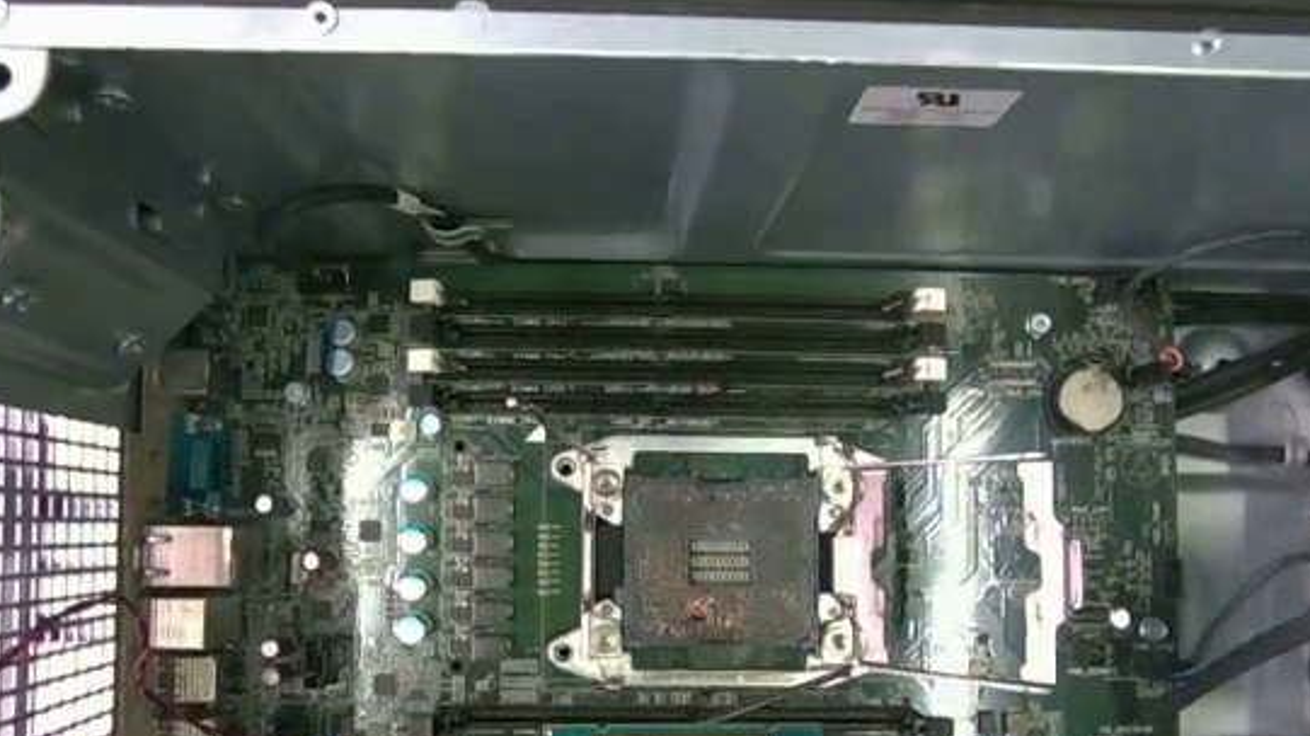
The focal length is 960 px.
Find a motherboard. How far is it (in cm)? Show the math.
Pixel: (487, 504)
Edge pixels: (148, 601), (1173, 601)
Size in the image = 1173 − 148 = 1025 px
Real size ≈ 30.1 cm
Depth = focal length × real size ÷ size in the image = 960 × 30.1 ÷ 1025 = 28.2 cm
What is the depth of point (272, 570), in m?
0.289
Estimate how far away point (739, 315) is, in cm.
29.4
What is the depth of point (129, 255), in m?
0.204
